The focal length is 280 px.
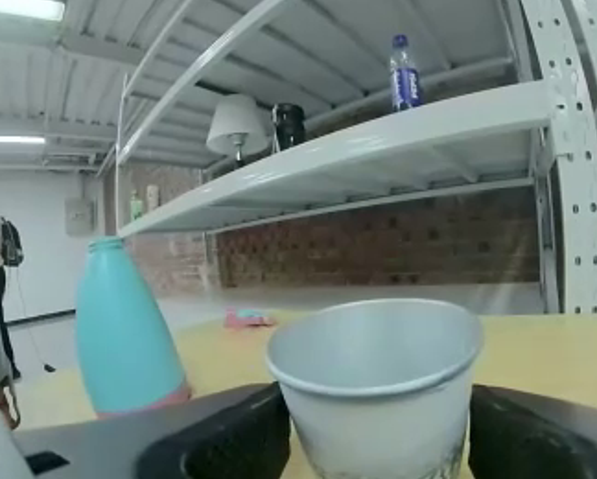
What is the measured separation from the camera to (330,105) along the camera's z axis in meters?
1.159

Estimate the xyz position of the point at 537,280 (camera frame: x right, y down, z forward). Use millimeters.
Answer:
(764, 136, 679)

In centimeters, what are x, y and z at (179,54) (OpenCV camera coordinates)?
(-63.4, -90.1, 127.3)

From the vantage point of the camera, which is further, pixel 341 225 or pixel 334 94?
pixel 341 225

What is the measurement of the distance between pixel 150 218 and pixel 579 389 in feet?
4.183

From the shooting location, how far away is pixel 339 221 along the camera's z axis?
4.111ft

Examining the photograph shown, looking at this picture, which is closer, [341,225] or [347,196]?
[347,196]

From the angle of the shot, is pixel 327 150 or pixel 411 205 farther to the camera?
pixel 411 205

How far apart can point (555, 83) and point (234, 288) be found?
1.779 metres

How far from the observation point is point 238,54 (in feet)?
2.601

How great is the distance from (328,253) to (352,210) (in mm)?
240

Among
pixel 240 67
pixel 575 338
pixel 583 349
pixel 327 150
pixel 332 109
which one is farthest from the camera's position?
pixel 332 109

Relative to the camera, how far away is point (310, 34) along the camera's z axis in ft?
2.327

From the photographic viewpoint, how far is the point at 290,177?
525 mm

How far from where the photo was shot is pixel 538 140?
12.40 inches

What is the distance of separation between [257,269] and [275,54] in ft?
3.916

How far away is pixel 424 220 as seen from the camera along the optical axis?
964 millimetres

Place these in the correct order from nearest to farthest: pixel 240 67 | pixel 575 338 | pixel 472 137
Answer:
1. pixel 575 338
2. pixel 472 137
3. pixel 240 67

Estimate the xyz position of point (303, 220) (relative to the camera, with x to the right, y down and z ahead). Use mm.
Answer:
(21, -97, 1421)

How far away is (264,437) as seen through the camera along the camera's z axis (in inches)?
3.13

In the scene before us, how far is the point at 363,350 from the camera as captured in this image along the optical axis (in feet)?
0.338

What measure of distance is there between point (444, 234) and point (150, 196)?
1.271 m

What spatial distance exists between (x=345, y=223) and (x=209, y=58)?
818mm
